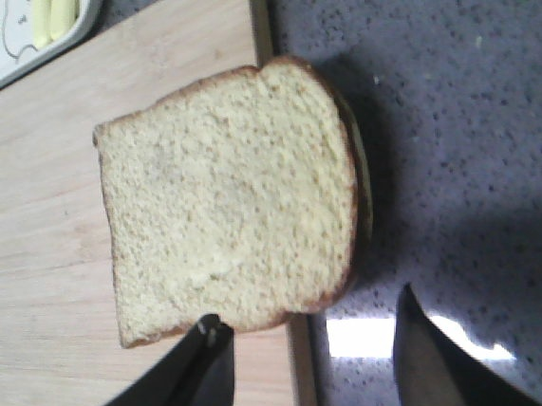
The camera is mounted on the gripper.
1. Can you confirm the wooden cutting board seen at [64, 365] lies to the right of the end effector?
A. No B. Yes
A
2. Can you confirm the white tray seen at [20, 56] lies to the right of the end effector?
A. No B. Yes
A
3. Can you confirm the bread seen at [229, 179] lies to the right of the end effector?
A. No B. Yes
A
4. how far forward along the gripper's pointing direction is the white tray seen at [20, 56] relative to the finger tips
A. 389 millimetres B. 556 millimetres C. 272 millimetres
C
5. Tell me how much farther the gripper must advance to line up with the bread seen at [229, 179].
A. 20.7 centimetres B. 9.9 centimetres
B
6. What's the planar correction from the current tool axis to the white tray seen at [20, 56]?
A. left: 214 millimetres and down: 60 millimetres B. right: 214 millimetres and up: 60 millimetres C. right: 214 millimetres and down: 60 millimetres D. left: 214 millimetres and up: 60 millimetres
D
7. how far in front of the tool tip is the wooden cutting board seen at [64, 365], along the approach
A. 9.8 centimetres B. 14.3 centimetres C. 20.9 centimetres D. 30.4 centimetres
B
